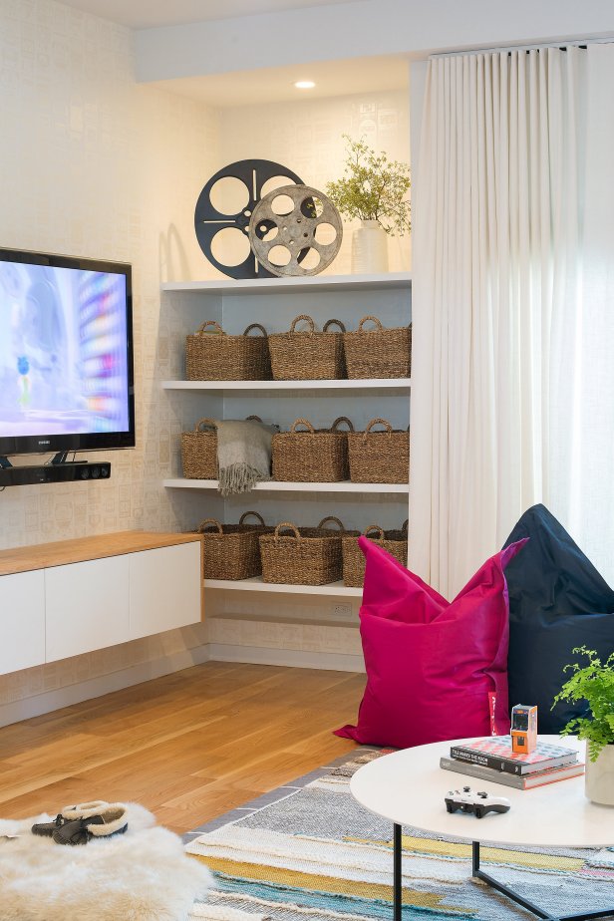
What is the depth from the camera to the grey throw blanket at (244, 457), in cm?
511.7
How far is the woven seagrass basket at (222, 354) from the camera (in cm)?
525.0
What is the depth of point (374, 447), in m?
4.883
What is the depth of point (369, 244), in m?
4.988
